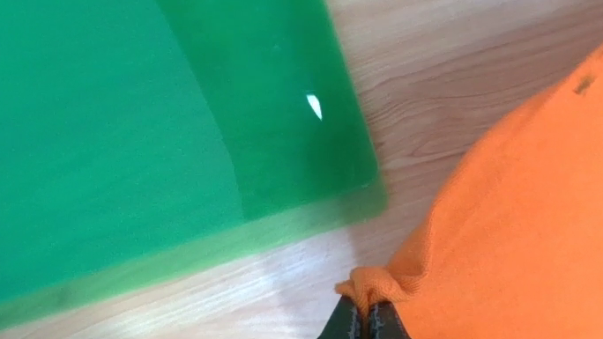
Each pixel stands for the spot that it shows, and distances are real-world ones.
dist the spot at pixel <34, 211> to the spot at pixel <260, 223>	87 millimetres
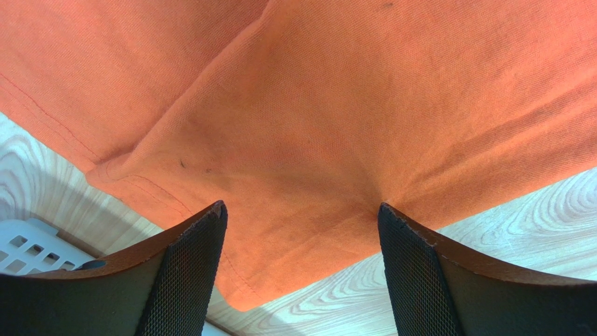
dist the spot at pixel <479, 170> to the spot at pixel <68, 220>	251 millimetres
